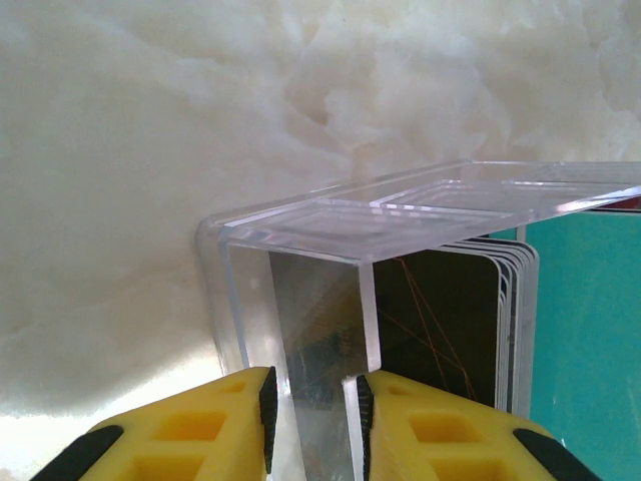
- the teal credit card in-plane TCP correction: 0.08 m to the right, then 0.02 m up.
- the teal credit card observed depth: 0.11 m.
